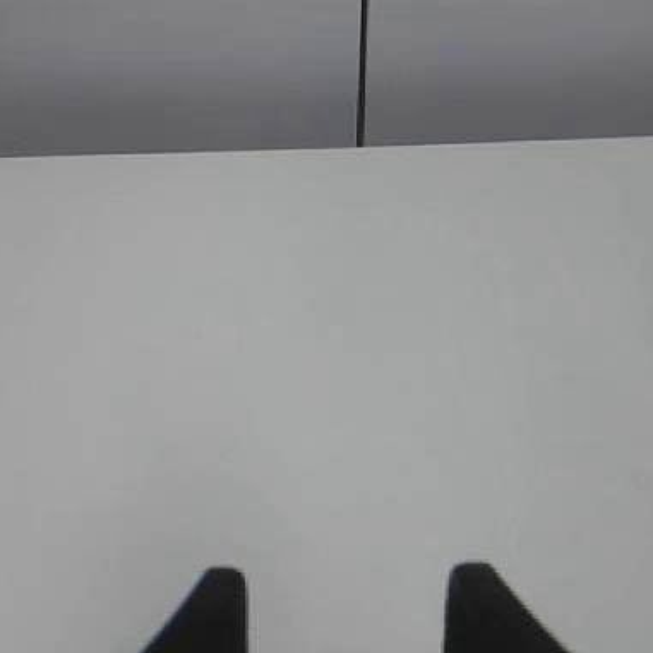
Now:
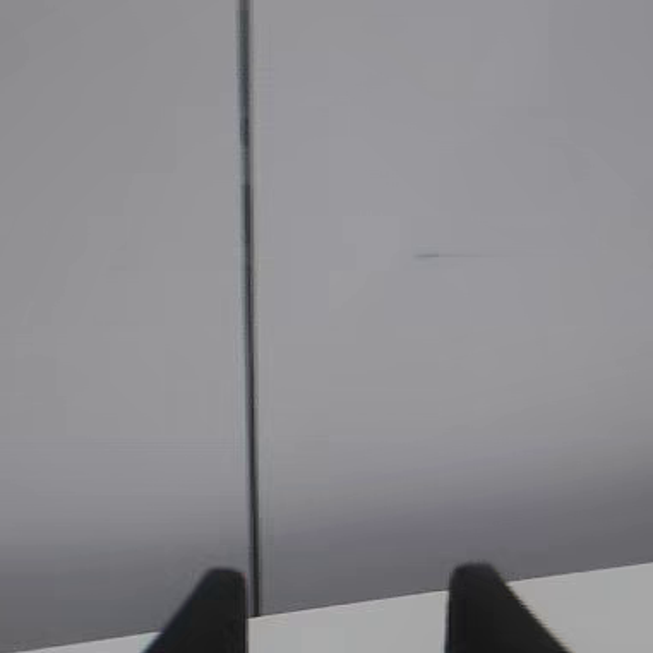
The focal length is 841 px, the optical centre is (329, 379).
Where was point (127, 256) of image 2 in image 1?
out of view
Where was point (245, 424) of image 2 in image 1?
out of view
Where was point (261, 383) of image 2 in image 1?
out of view
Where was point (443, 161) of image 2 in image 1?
out of view
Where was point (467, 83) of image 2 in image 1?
out of view
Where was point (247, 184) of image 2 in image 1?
out of view
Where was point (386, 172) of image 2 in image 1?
out of view
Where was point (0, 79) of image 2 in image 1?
out of view
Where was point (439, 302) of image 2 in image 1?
out of view
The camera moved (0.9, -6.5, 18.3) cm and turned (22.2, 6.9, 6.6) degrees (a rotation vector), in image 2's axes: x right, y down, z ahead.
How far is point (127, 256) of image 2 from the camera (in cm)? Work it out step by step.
Match in image 1: out of view, so can't triangulate
Estimated depth ≈ 50.8 cm
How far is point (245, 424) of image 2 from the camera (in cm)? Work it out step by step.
Match in image 1: out of view, so can't triangulate
Estimated depth ≈ 56.6 cm
